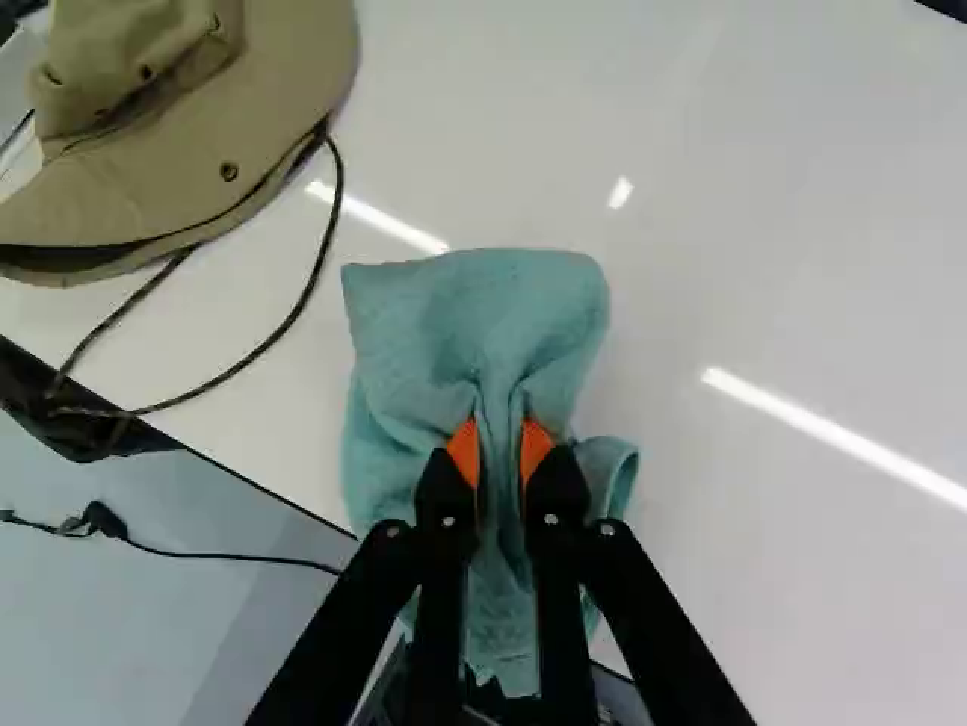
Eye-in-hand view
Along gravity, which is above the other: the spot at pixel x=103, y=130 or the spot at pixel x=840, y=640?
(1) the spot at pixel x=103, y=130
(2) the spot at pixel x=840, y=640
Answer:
1
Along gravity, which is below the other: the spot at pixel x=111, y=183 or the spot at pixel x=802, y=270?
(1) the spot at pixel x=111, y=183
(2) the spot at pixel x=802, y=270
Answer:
2
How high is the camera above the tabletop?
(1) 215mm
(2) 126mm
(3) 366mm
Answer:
1
